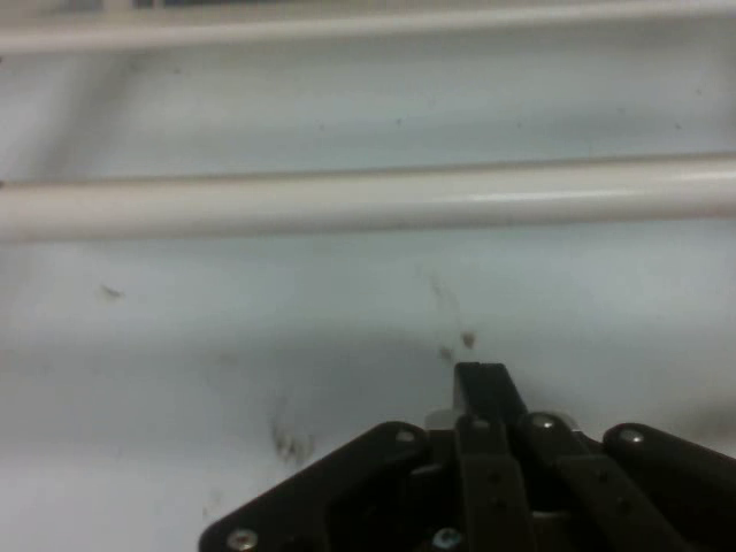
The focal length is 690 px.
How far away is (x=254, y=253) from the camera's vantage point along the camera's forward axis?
0.331m

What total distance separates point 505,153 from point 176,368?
0.629 feet

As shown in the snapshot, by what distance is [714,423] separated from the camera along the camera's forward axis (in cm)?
27.0

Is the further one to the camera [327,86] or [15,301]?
[327,86]

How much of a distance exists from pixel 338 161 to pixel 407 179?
166 mm

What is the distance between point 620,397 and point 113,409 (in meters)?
0.206

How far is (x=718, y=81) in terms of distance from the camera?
0.373 metres

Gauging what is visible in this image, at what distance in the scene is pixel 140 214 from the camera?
20.3 centimetres

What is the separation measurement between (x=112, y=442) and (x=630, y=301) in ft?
0.736

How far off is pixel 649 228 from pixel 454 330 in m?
0.105

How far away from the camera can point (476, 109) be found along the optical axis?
37.5 cm

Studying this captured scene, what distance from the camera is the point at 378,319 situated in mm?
306

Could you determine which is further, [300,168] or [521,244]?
[300,168]

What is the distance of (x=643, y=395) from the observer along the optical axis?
0.913 ft

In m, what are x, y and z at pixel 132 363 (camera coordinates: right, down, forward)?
(-0.102, 0.038, 0.302)

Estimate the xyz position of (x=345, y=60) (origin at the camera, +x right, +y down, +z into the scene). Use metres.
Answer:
(-0.013, -0.125, 0.404)

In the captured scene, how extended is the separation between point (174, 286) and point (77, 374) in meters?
0.056

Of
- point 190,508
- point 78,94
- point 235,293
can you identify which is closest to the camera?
point 190,508

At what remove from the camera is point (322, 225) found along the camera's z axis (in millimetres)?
201

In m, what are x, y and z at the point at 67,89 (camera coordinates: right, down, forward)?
(-0.175, -0.108, 0.407)

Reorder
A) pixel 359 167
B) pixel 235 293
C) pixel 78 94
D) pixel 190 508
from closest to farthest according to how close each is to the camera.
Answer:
pixel 190 508, pixel 235 293, pixel 359 167, pixel 78 94

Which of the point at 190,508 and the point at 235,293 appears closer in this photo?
the point at 190,508

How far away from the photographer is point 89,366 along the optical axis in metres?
0.303
